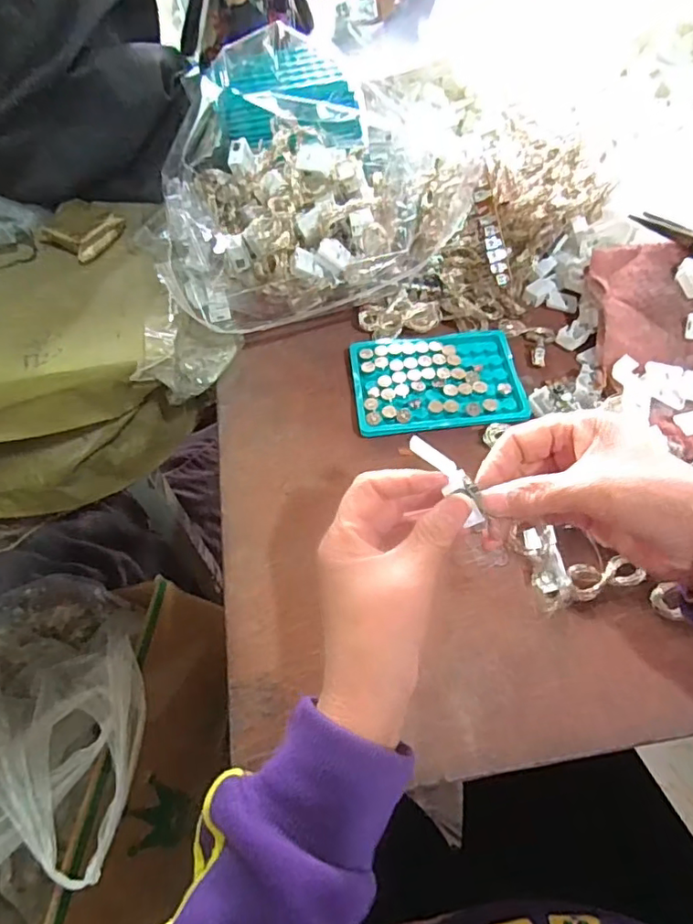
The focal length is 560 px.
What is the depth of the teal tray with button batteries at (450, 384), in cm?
44.7
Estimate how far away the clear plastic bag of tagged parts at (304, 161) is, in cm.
48.2
